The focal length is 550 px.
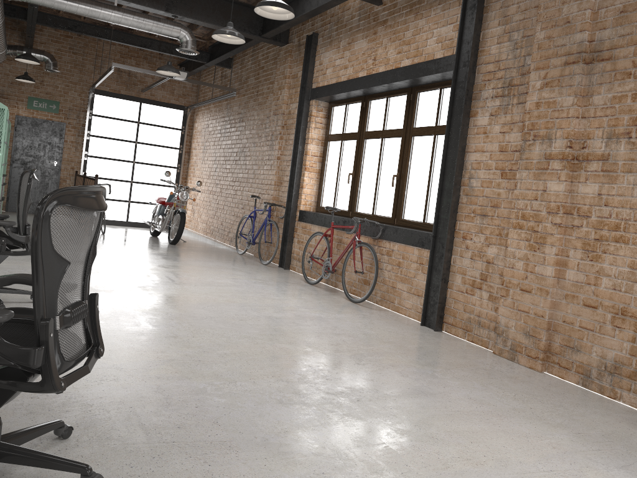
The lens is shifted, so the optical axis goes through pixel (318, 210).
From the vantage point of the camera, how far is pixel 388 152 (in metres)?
6.84

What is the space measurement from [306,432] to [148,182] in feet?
38.0

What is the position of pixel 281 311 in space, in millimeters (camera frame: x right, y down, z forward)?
(-358, 970, 5327)

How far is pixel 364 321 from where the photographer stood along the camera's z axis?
5337 millimetres

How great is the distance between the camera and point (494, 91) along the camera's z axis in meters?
5.03

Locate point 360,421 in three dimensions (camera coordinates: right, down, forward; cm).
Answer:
(22, 110, 289)

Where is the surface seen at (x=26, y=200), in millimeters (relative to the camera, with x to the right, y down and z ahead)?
(-2221, -83, 4189)

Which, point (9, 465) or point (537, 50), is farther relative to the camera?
point (537, 50)

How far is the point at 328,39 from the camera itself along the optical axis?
791 cm

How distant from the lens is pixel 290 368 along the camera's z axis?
3616 mm

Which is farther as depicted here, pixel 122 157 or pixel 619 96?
pixel 122 157

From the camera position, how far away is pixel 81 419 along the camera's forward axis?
252 cm

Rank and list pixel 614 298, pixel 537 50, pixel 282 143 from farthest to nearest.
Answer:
1. pixel 282 143
2. pixel 537 50
3. pixel 614 298

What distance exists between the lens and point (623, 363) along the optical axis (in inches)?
148

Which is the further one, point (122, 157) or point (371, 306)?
point (122, 157)

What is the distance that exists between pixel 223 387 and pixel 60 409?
0.87 meters

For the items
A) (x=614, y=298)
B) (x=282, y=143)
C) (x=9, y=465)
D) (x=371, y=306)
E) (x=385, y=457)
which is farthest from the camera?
(x=282, y=143)

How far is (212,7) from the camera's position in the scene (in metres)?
8.49

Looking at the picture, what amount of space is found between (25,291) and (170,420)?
2506 millimetres

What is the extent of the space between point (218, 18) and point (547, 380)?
22.8 feet

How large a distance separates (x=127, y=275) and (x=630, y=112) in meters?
5.14

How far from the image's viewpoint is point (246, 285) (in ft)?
21.4

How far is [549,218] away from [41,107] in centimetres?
1135
